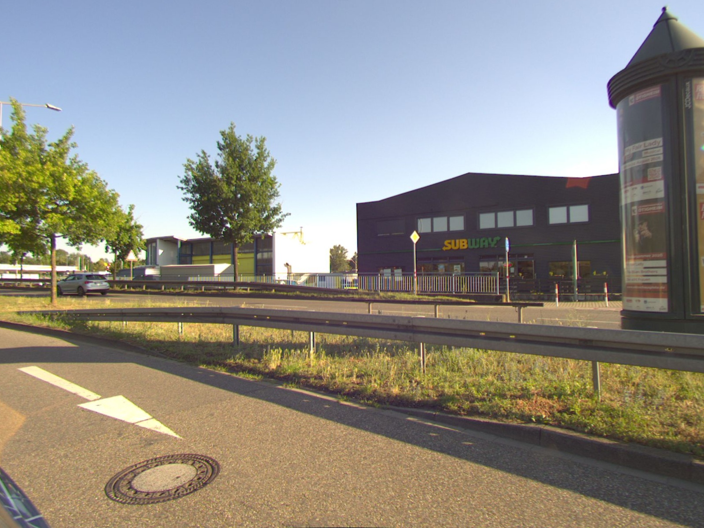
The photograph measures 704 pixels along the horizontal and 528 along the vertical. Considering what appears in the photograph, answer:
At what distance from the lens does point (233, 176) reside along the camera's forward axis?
83.3 ft

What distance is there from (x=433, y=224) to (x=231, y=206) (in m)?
14.2

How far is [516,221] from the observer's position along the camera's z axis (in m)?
29.2

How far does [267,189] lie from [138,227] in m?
11.8

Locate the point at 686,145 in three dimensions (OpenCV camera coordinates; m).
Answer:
(4.88, -1.68, 6.47)

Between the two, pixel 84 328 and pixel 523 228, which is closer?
pixel 84 328

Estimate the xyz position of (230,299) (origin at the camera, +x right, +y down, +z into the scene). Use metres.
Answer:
(-7.04, 2.00, 25.37)

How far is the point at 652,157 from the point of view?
6785 mm

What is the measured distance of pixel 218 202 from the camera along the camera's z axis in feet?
90.1

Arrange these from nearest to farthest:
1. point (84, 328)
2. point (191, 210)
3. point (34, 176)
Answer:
point (84, 328)
point (34, 176)
point (191, 210)

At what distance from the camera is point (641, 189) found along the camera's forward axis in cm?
692

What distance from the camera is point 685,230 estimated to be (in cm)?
641

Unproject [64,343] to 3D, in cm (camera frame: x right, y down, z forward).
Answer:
(-637, 171, 964)

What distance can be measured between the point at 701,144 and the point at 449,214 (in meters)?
24.9

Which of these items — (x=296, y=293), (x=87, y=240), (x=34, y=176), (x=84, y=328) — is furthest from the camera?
(x=296, y=293)

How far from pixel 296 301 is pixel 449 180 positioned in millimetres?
15077

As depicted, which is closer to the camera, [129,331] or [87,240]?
[129,331]

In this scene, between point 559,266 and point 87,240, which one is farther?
point 559,266

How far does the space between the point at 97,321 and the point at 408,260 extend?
2416cm

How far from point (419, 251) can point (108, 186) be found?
20358 mm

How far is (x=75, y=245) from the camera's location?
19294 mm

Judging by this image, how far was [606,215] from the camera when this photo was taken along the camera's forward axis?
26.7 meters

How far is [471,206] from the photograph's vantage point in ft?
100
